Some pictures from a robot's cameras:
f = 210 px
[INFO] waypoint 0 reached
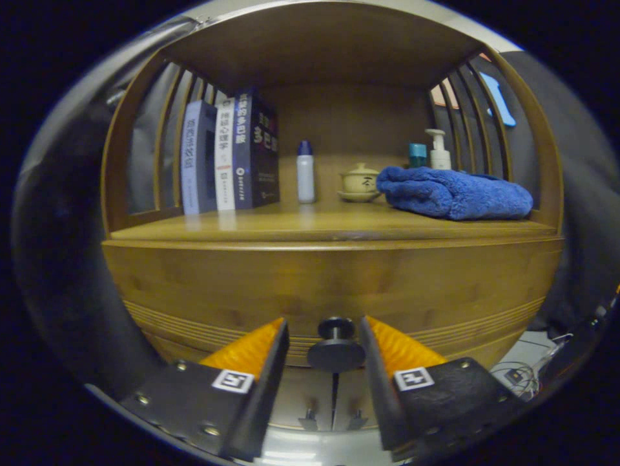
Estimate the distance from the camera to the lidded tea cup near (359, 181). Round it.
roughly 39 centimetres
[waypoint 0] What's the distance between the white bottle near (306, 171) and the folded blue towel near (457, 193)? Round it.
roughly 29 centimetres
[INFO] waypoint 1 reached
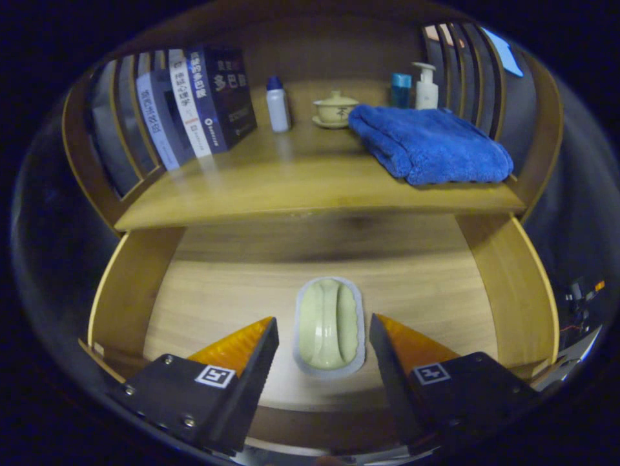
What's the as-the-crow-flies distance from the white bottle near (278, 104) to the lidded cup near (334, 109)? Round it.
roughly 10 centimetres
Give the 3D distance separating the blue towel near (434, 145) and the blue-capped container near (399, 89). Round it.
roughly 25 centimetres
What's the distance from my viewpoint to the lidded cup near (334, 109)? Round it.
roughly 30 centimetres
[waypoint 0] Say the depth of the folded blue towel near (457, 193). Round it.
roughly 17 centimetres
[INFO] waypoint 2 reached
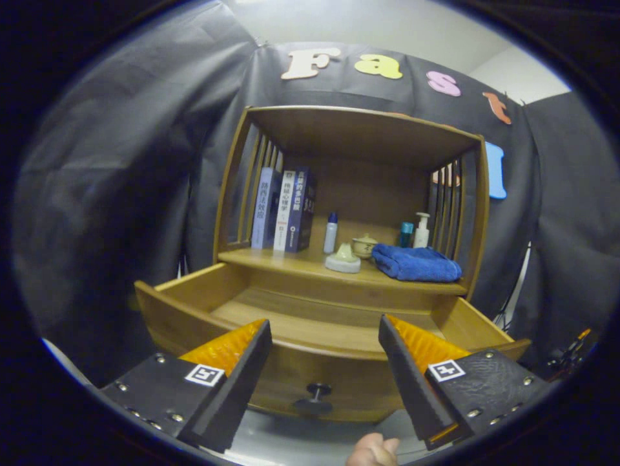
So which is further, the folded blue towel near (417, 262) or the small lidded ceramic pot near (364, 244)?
the small lidded ceramic pot
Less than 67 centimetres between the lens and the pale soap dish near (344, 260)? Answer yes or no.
yes
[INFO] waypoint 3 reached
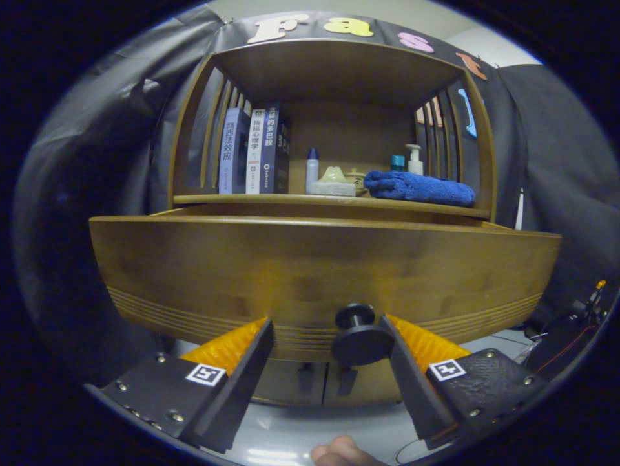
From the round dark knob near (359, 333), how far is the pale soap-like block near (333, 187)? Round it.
roughly 26 centimetres
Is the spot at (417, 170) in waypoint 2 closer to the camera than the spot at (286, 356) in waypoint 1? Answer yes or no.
no
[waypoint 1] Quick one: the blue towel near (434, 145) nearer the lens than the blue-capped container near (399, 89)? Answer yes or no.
yes
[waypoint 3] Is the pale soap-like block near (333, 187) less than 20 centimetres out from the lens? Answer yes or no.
no
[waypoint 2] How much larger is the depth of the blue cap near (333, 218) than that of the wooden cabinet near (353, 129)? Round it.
roughly 17 centimetres
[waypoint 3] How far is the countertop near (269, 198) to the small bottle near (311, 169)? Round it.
roughly 26 centimetres
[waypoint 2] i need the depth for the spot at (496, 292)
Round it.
roughly 64 centimetres
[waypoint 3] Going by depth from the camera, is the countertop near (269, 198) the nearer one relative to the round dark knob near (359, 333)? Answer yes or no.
no
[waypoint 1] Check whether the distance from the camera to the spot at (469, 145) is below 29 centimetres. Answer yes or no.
yes
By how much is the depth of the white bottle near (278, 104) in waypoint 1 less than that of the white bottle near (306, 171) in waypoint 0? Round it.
10 centimetres
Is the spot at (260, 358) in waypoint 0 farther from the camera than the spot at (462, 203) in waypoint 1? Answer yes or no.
no
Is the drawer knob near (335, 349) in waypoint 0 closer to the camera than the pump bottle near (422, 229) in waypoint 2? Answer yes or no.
yes
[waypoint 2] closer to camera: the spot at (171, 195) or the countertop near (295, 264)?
the countertop near (295, 264)
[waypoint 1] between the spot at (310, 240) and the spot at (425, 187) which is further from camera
the spot at (310, 240)
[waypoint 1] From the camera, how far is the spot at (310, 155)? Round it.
roughly 26 centimetres
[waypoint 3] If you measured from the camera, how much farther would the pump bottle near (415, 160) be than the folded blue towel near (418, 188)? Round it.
roughly 21 centimetres
